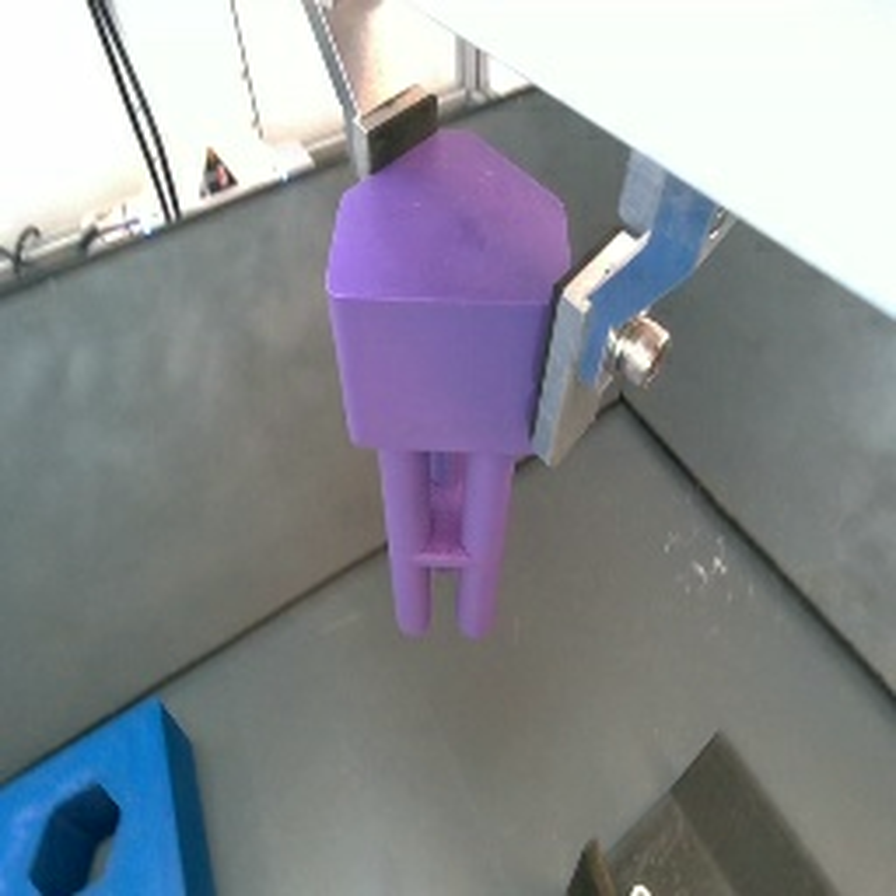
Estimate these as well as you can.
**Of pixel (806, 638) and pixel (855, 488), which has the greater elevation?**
Pixel (855, 488).

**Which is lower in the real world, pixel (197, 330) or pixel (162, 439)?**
Pixel (162, 439).

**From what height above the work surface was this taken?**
Roughly 343 mm.

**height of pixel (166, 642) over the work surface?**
Roughly 19 mm.

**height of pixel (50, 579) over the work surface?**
Roughly 63 mm.

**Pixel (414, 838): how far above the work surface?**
Roughly 0 mm.

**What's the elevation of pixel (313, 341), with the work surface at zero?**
Roughly 98 mm.

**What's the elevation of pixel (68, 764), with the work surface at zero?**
Roughly 49 mm.

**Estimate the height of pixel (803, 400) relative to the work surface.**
Roughly 67 mm.

